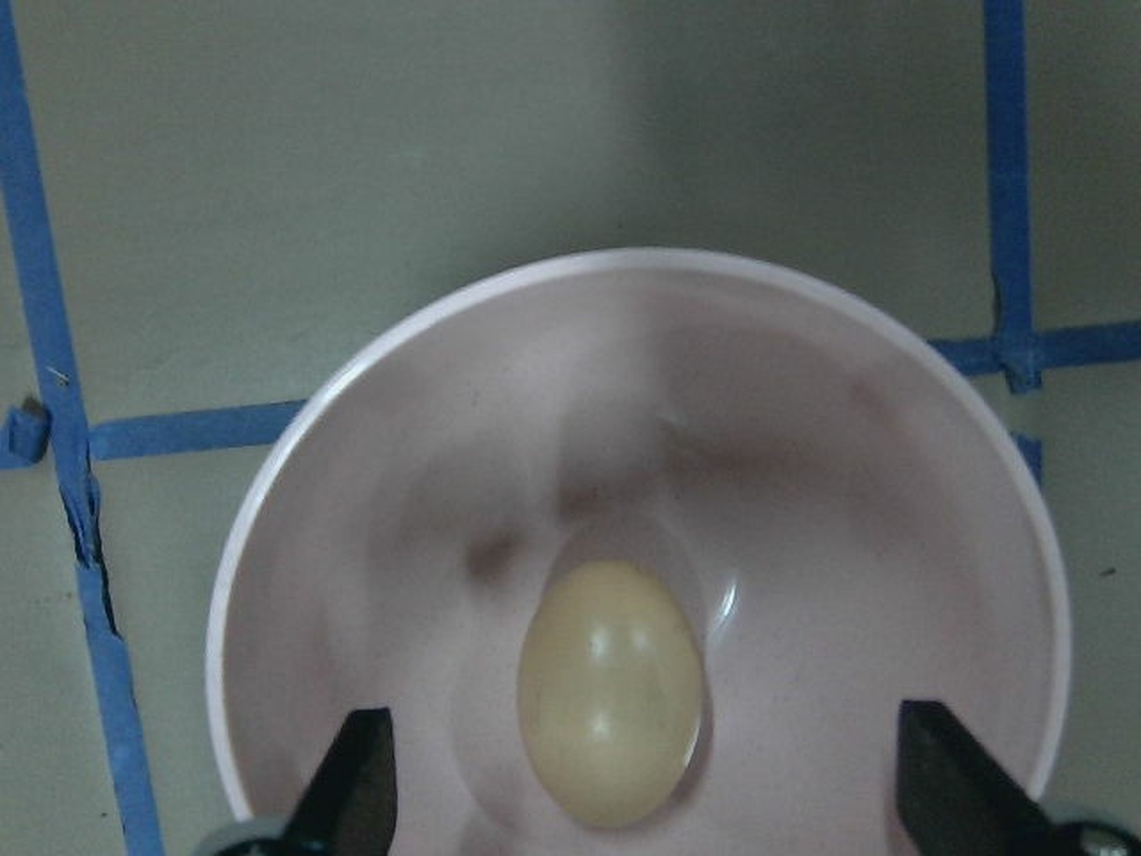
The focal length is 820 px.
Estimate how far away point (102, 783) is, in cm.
21.5
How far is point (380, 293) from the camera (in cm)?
20.0
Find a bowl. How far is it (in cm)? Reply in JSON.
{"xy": [710, 419], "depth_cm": 19.6}
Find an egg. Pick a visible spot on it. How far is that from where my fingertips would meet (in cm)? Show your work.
Where the fingertips would meet: pixel (639, 726), depth ≈ 16.0 cm
Egg: pixel (608, 694), depth ≈ 17.8 cm
Ahead = object depth - fingertip depth = 17.8 - 16.0 = 1.8 cm
Right of the fingertips ≈ -0.5 cm
Down from the fingertips ≈ 0.0 cm
Distance = √(ahead² + right² + down²) = √(1.8² + (-0.5)² + 0.0²) = 1.9 cm
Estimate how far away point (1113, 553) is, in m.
0.21
